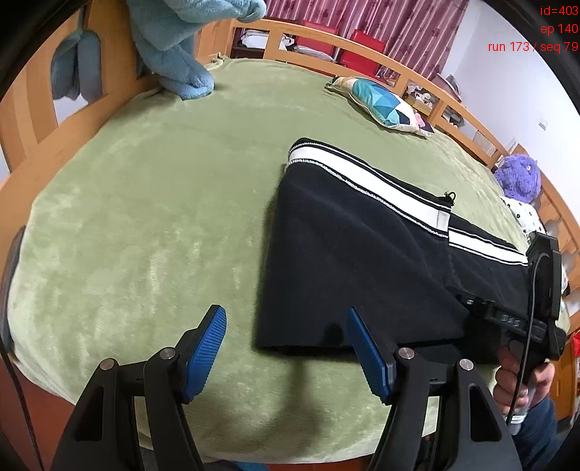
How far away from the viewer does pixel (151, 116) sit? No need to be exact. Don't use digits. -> thirty-one centimetres
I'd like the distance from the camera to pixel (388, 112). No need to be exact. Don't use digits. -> fifty-three centimetres
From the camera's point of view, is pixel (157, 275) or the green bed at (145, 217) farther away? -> the green bed at (145, 217)
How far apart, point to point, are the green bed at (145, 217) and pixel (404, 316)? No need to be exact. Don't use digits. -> twenty-six centimetres
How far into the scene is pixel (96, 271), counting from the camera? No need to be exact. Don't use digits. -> fourteen centimetres
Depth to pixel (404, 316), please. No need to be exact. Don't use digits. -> seventeen centimetres
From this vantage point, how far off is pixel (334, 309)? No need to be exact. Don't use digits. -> sixteen centimetres
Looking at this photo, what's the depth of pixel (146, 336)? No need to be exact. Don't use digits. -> thirteen centimetres
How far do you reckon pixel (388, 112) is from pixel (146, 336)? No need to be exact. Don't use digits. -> seventy-five centimetres
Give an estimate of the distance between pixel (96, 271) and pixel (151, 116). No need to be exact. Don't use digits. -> thirty-three centimetres
